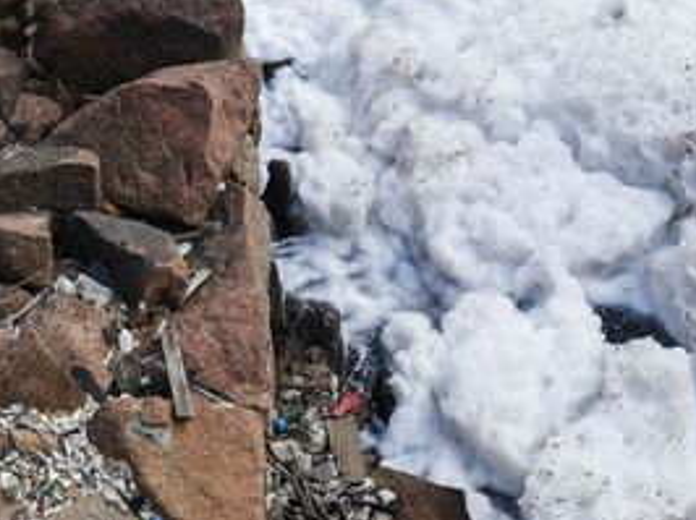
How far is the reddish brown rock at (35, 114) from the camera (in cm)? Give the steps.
Edge pixels: (17, 138), (55, 100)
Actual size ≈ 15.9 cm
Size in the image = sqrt((55 - 17)^2 + (138 - 100)^2) = 54 px
Focal length ≈ 1480 px
Depth = focal length * actual size / size in the image = 1480 * 15.9 / 54 = 435.8 cm
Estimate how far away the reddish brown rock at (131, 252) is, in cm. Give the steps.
Edge pixels: (58, 229), (186, 284)
Actual size ≈ 36.3 cm
Size in the image = sqrt((186 - 58)^2 + (284 - 229)^2) = 139 px
Depth = focal length * actual size / size in the image = 1480 * 36.3 / 139 = 386.5 cm
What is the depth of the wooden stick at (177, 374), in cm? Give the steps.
Edge pixels: (168, 327), (187, 421)
Actual size ≈ 23.5 cm
Size in the image = sqrt((187 - 168)^2 + (421 - 327)^2) = 96 px
Depth = focal length * actual size / size in the image = 1480 * 23.5 / 96 = 362.3 cm
